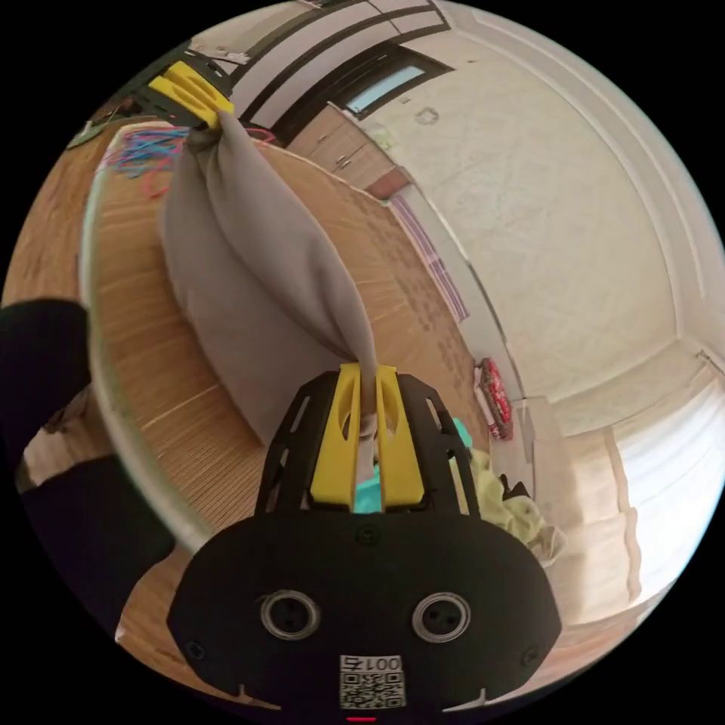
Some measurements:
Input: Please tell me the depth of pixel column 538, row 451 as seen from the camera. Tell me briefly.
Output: 1276mm.
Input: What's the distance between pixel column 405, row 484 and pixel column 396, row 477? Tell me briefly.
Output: 4mm or so.
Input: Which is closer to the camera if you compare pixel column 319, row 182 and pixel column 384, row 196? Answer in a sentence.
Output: Pixel column 319, row 182 is closer to the camera.
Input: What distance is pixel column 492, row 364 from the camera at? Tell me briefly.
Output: Around 1657mm.
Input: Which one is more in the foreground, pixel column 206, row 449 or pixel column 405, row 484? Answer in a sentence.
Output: Pixel column 405, row 484 is the nearer one.
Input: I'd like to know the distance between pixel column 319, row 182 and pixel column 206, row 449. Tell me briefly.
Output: Close to 1123mm.
